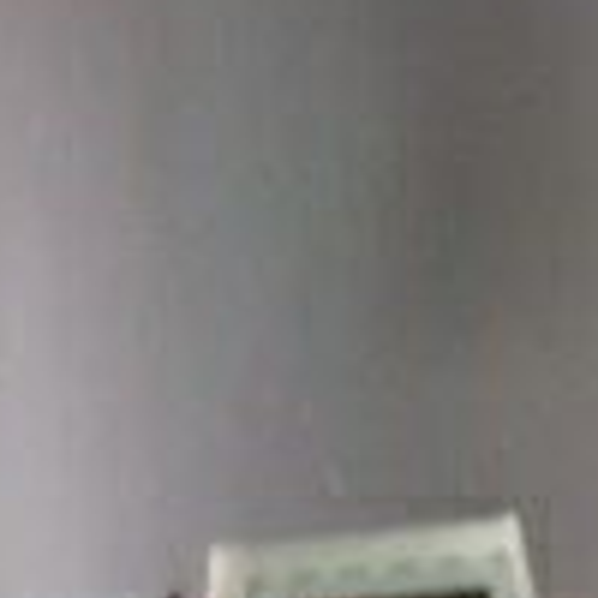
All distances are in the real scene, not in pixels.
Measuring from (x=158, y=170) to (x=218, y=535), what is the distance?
0.104ft

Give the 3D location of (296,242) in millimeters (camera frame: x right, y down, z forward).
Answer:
(0, -4, 127)

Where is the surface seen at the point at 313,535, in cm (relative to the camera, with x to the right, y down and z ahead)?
(0.2, 1.9, 13.7)

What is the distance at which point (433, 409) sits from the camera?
13.3 centimetres

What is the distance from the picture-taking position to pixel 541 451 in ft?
0.44

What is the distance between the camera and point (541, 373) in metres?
0.13

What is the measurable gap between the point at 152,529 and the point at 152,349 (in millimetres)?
16

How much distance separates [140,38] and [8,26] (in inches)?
0.65

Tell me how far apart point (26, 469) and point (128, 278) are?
0.02m

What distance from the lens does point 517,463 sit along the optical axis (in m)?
0.14

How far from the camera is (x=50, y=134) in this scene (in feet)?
0.41

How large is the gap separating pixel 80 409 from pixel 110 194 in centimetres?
1.8

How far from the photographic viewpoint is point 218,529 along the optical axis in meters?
0.14

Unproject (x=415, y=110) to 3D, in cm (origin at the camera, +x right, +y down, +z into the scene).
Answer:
(1.5, -1.4, 12.4)

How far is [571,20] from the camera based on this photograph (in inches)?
4.76

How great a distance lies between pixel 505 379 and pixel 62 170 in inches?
2.46

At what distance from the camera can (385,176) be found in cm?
12.5

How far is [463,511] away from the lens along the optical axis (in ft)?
0.45
